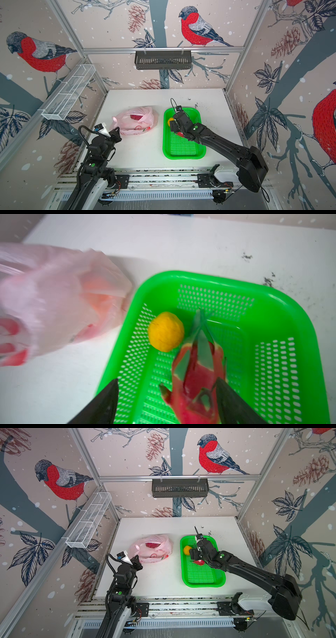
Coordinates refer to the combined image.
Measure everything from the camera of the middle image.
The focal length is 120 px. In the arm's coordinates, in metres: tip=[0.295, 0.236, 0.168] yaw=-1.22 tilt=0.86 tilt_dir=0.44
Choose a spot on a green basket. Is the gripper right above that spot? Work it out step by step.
Green basket: pixel (272, 323)
Where the gripper would land: (172, 377)
Error right in the image: about 0.168 m
Error up in the image: about 0.075 m
Image right, in the arm's axes = (cos(yaw), sin(yaw)) = (cos(-1.22), sin(-1.22)) = (0.344, -0.939)
Image up, in the arm's axes = (-sin(yaw), cos(yaw)) = (0.939, 0.344)
Move = error right * image right + error up * image up = 0.168 * (0.344, -0.939) + 0.075 * (0.939, 0.344) = (0.128, -0.132) m
Target = tip + move = (0.295, 0.236) + (0.128, -0.132) = (0.423, 0.104) m
Distance to move = sqrt(0.128^2 + (-0.132)^2) = 0.184 m
Lined up (within 0.02 m)? 0.184 >= 0.02, so no
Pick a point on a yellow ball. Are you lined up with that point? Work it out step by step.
Yellow ball: pixel (166, 332)
Where the gripper would land: (172, 377)
Error right in the image: about -0.010 m
Error up in the image: about 0.066 m
Image right, in the arm's axes = (cos(yaw), sin(yaw)) = (cos(-1.22), sin(-1.22)) = (0.344, -0.939)
Image up, in the arm's axes = (-sin(yaw), cos(yaw)) = (0.939, 0.344)
Move = error right * image right + error up * image up = -0.010 * (0.344, -0.939) + 0.066 * (0.939, 0.344) = (0.059, 0.032) m
Target = tip + move = (0.295, 0.236) + (0.059, 0.032) = (0.354, 0.268) m
Distance to move = sqrt(0.059^2 + 0.032^2) = 0.067 m
Lined up (within 0.02 m)? 0.067 >= 0.02, so no
